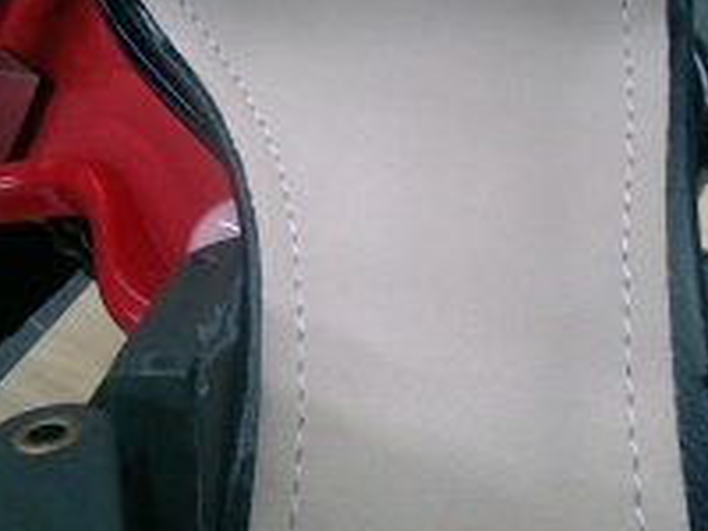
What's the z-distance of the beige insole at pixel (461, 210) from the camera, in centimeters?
The distance between the lens and the beige insole at pixel (461, 210) is 8.0 centimeters.
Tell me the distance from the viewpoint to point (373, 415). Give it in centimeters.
Point (373, 415) lies at roughly 7.5 centimeters from the camera.
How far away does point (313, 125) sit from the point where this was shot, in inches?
Along the camera's viewing axis, point (313, 125) is 3.2 inches out.
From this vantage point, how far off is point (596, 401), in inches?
Point (596, 401) is at a depth of 2.9 inches.
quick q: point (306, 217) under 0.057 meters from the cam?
No
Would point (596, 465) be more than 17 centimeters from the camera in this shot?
No
